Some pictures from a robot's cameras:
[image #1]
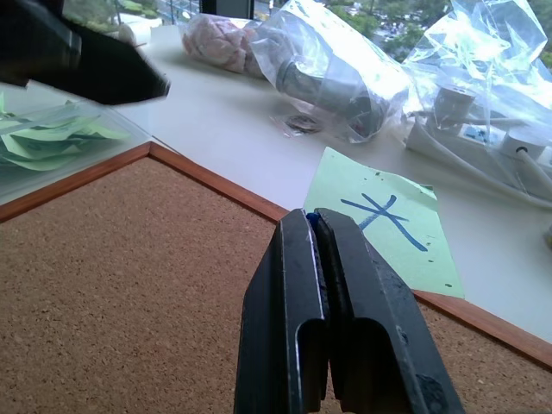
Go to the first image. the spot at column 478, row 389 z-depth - 18.8 cm
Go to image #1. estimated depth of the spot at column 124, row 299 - 21.1 cm
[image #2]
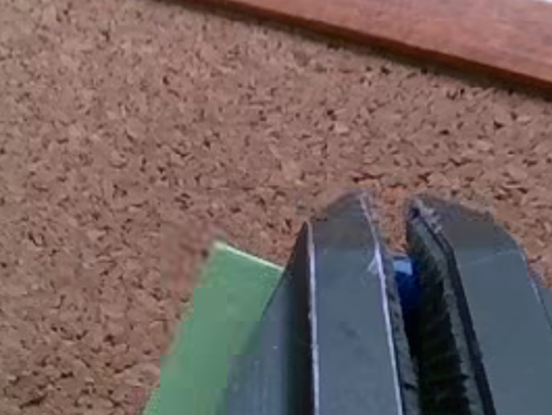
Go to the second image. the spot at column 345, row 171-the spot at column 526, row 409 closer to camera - the spot at column 526, row 409
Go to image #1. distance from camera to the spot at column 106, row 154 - 33.2 cm
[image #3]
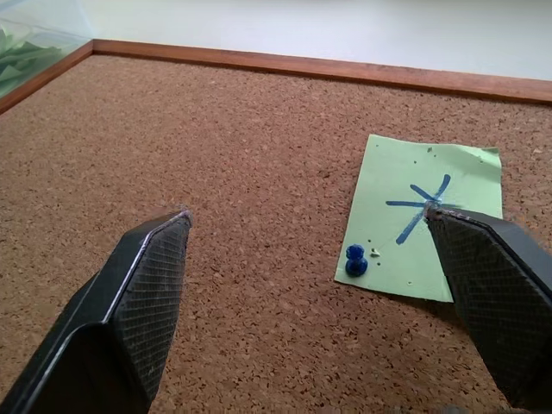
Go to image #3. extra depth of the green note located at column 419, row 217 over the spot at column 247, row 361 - 2.4 cm
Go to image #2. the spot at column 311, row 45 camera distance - 14.6 cm
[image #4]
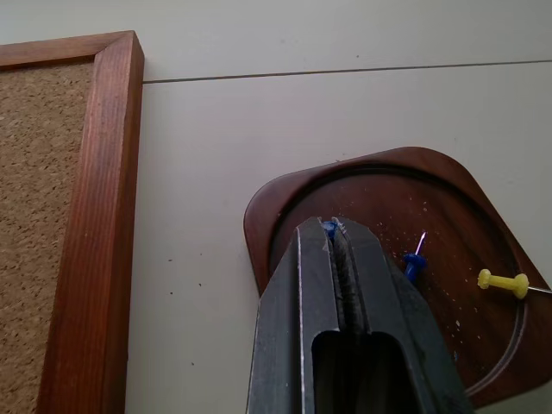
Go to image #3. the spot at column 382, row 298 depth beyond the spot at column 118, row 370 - 5.3 cm
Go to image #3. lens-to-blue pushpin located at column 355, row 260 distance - 11.6 cm
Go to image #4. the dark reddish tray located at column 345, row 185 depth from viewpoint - 13.6 cm
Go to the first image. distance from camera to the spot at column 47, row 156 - 30.7 cm
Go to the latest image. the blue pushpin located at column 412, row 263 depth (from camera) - 12.0 cm
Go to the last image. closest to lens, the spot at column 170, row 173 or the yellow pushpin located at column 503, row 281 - the yellow pushpin located at column 503, row 281
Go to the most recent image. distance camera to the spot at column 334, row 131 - 15.7 cm
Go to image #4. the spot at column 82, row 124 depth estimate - 15.3 cm
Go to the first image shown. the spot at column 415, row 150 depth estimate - 40.1 cm
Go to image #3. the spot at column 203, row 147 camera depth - 18.1 cm
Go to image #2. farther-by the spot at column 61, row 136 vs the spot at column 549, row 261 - 2.1 cm
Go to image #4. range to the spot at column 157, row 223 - 13.4 cm
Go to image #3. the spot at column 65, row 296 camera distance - 13.4 cm
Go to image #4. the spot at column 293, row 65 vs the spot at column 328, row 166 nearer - the spot at column 328, row 166
